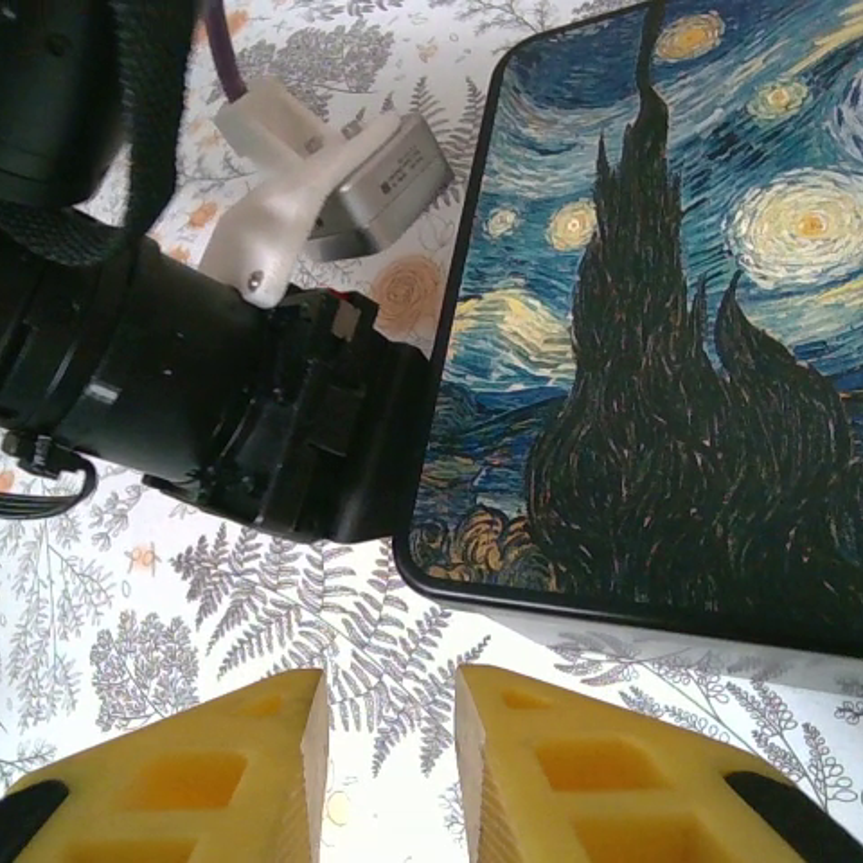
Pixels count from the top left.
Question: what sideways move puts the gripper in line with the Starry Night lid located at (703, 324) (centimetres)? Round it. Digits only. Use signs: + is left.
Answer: -7

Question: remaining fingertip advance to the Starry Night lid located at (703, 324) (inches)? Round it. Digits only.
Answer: 3

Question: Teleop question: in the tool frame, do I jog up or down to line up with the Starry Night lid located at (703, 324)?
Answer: up

